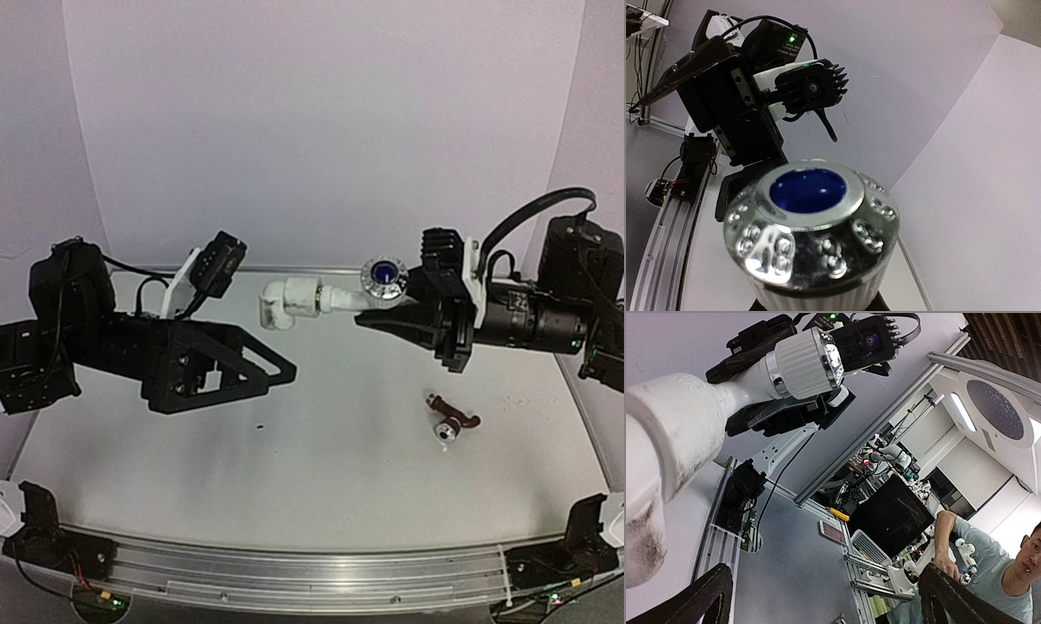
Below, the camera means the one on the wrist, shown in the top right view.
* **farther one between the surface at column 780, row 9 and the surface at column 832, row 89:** the surface at column 780, row 9
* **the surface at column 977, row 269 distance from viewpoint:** 0.534 m
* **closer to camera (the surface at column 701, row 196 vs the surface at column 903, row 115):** the surface at column 701, row 196
